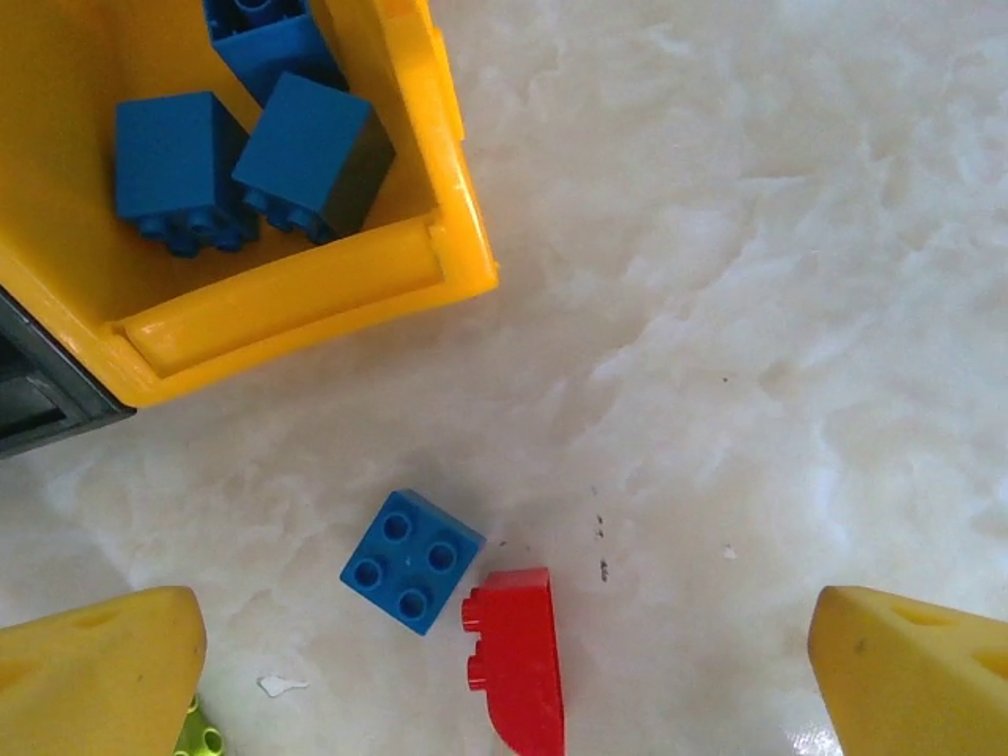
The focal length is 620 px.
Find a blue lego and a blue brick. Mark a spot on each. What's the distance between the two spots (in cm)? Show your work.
Blue lego: at (415, 552), depth ≈ 18.6 cm
Blue brick: at (317, 158), depth ≈ 18.8 cm
Difference in the image plane ≈ 12.3 cm
Depth difference = 18.8 - 18.6 = 0.2 cm
Straight-line distance = √(difference in the image plane² + depth difference²) = √(12.3² + 0.2²) = 12.3 cm
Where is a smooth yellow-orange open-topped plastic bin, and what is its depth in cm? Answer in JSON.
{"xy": [159, 323], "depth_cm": 17.3}
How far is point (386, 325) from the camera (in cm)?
21.5
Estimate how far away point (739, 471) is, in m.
0.20
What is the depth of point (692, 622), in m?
0.19
